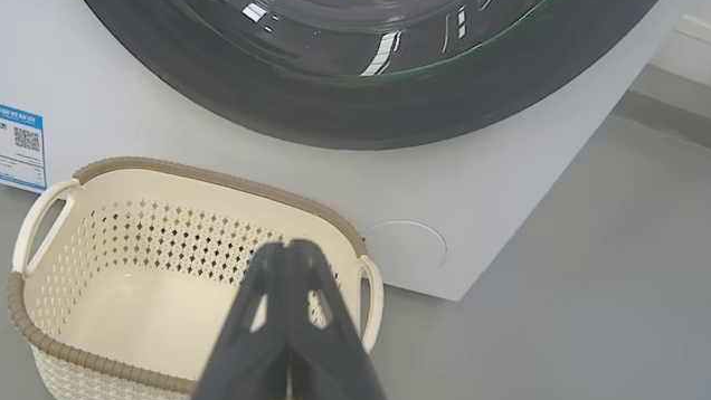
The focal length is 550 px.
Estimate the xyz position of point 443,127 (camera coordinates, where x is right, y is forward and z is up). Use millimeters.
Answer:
(66, 419, 54)

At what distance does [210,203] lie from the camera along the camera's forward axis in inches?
19.12

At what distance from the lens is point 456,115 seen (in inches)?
16.26

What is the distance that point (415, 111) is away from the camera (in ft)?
1.363

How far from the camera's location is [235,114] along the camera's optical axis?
16.63 inches

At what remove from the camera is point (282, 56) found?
399 millimetres

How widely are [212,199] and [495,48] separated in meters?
0.267

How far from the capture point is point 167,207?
48.5cm

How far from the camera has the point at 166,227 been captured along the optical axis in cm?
49.8

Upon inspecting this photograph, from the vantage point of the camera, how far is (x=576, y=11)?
35.8 centimetres

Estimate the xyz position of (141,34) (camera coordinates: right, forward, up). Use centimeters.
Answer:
(-15.3, 37.2, 11.8)

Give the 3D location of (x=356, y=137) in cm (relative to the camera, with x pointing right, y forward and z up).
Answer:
(0.0, 42.8, 4.8)

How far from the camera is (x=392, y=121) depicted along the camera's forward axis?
42.0 centimetres
